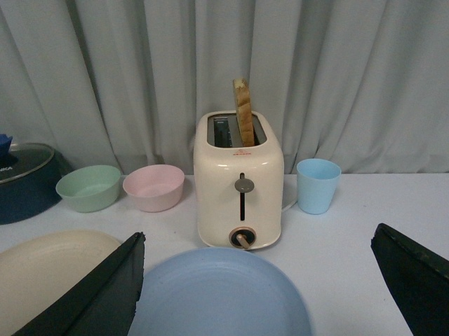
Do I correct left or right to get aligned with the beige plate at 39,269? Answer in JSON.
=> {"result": "left"}
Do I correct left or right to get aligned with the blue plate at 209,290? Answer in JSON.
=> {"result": "left"}
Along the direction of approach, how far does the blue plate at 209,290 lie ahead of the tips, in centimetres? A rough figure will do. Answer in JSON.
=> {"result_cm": 16}
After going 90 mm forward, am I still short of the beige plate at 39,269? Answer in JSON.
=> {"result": true}
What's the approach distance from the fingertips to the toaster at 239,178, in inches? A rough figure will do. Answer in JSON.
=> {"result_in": 9}
